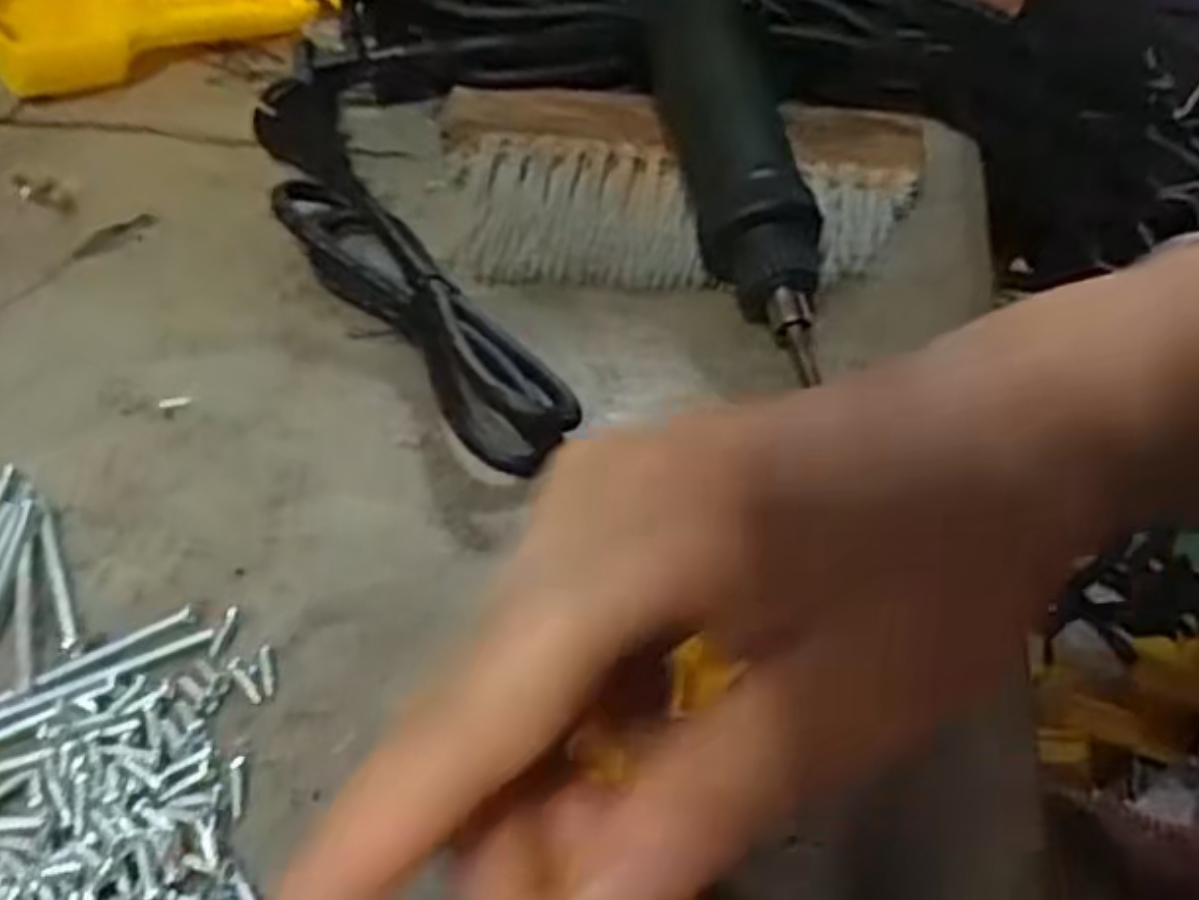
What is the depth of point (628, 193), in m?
0.433
